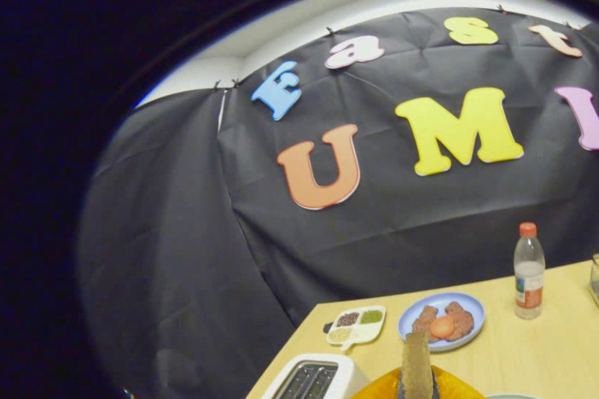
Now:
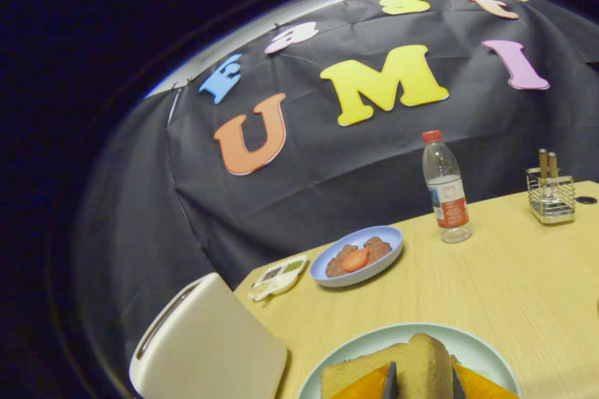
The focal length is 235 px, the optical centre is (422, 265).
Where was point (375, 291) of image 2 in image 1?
[464, 359]
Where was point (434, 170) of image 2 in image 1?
[526, 261]
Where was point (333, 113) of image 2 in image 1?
[410, 159]
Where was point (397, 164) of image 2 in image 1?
[471, 222]
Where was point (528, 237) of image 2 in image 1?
[586, 319]
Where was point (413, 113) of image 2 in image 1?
[489, 169]
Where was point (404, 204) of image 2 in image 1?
[474, 262]
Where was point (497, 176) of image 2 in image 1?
[560, 240]
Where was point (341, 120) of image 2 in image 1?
[418, 169]
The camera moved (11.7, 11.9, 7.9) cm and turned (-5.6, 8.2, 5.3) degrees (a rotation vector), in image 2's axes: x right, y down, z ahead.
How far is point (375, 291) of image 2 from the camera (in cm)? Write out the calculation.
In image 1: (464, 359)
Lens distortion: too large to triangulate
Depth ≈ 38.2 cm
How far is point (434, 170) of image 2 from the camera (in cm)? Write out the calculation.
In image 1: (526, 261)
Lens distortion: too large to triangulate
Depth ≈ 37.0 cm
